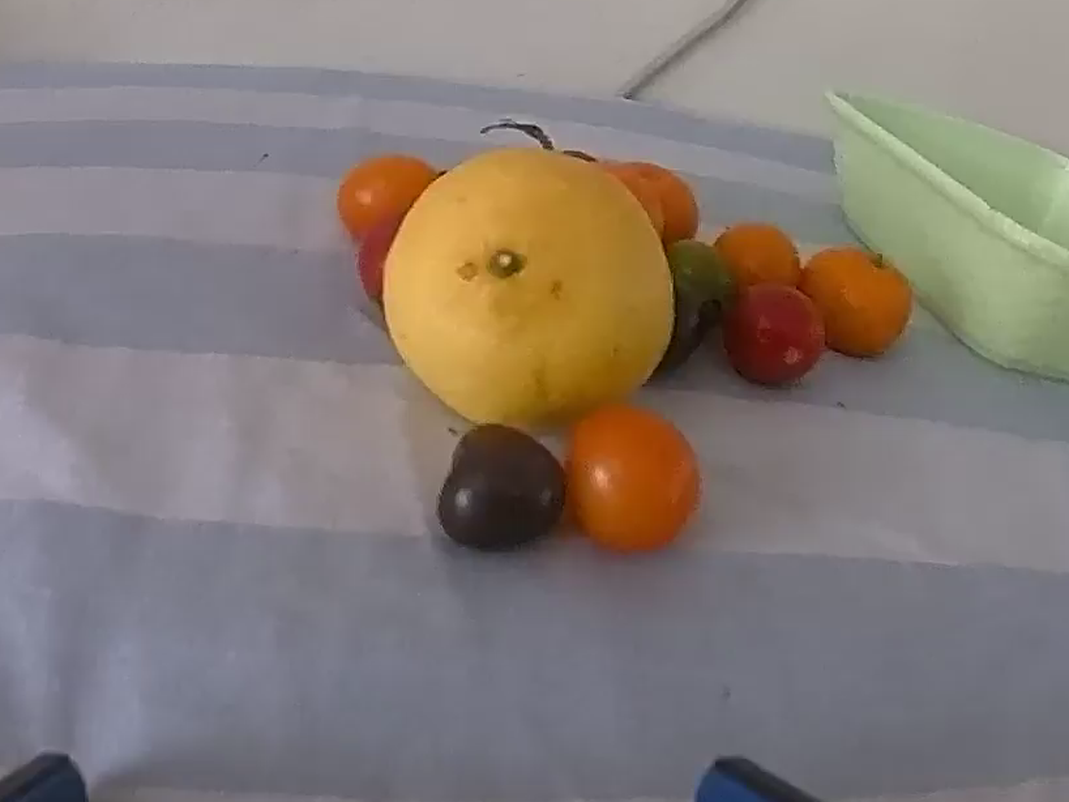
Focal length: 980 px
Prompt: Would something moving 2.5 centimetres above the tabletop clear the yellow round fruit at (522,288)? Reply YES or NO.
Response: NO

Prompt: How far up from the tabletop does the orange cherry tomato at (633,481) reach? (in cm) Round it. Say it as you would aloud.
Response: three centimetres

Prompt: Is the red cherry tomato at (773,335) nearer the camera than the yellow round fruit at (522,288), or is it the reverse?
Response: the yellow round fruit

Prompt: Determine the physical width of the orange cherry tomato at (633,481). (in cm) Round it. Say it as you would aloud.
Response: three centimetres

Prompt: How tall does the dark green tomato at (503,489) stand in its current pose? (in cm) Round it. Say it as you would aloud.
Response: two centimetres

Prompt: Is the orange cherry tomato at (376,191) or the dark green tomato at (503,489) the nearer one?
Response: the dark green tomato

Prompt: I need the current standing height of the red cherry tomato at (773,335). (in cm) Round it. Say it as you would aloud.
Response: three centimetres

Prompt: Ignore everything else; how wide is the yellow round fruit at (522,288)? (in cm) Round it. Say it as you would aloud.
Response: seven centimetres

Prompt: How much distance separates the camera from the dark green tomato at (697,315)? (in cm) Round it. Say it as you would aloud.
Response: twenty-six centimetres

